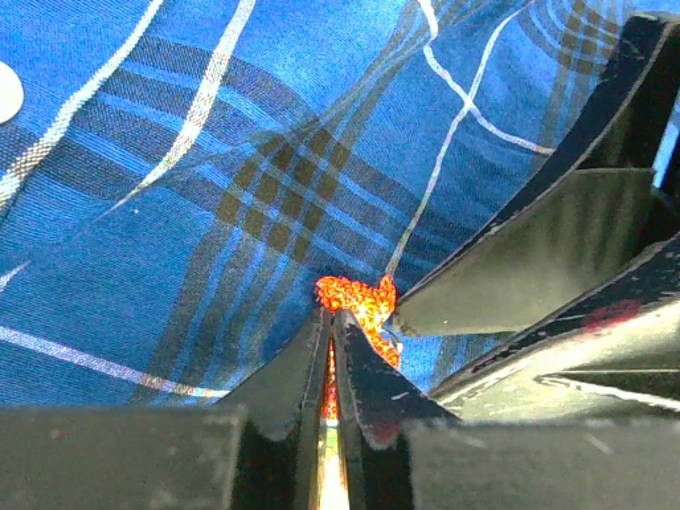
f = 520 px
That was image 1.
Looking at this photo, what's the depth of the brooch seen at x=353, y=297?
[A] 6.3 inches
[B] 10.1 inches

[A] 6.3 inches

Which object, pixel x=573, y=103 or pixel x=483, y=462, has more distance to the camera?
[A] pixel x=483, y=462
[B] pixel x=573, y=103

[B] pixel x=573, y=103

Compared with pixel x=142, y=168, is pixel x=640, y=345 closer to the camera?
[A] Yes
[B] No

[B] No

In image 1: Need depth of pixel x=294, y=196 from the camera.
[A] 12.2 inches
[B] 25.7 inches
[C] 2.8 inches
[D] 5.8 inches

[D] 5.8 inches

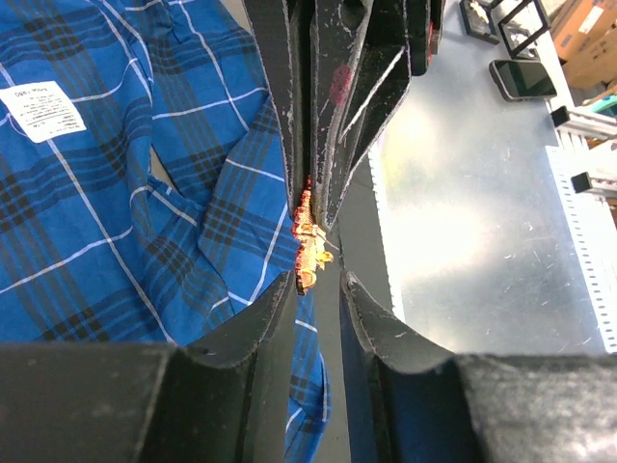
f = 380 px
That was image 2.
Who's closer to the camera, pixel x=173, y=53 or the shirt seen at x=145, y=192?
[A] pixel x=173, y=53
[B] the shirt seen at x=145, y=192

[B] the shirt seen at x=145, y=192

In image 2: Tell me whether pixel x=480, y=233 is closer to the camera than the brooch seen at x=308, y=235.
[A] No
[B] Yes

[A] No

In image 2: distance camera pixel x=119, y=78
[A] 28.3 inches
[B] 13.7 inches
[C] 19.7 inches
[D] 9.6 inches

[B] 13.7 inches

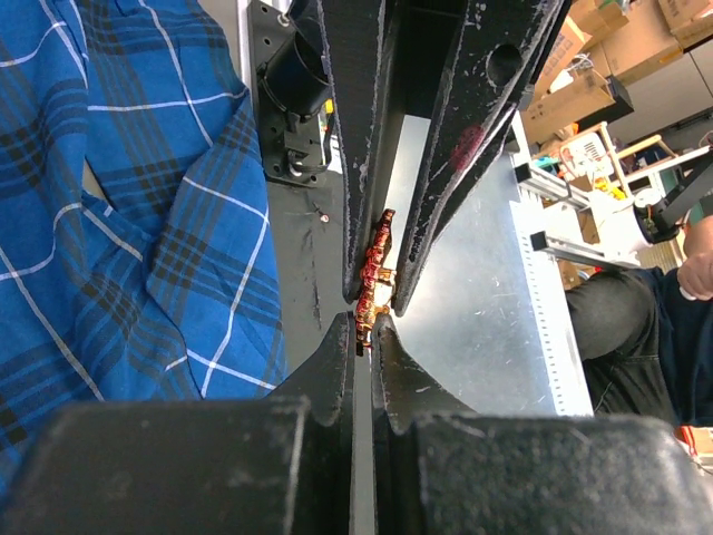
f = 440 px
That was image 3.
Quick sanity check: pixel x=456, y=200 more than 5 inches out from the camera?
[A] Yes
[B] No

[A] Yes

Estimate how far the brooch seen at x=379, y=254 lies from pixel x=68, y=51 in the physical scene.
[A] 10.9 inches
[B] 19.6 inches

[A] 10.9 inches

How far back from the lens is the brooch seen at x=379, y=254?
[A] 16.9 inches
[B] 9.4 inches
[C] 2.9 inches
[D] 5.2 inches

[D] 5.2 inches

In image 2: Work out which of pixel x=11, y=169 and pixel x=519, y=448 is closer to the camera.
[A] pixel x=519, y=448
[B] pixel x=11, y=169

[A] pixel x=519, y=448

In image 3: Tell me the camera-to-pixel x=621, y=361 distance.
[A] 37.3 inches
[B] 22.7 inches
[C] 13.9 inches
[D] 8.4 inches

[A] 37.3 inches

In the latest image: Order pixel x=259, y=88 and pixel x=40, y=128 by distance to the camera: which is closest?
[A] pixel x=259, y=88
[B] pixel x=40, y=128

[B] pixel x=40, y=128

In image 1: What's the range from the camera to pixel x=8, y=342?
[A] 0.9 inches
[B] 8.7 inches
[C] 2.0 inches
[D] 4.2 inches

[D] 4.2 inches

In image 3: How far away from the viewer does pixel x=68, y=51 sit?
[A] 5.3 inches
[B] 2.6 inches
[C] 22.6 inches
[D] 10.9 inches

[D] 10.9 inches

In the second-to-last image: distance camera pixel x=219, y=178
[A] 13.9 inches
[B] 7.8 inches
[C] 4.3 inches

[A] 13.9 inches

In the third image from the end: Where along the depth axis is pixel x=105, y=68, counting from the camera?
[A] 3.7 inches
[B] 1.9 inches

[A] 3.7 inches

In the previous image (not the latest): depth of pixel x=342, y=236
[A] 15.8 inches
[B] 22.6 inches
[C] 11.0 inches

[A] 15.8 inches

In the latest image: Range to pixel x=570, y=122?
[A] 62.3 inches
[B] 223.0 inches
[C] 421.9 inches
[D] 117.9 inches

[D] 117.9 inches

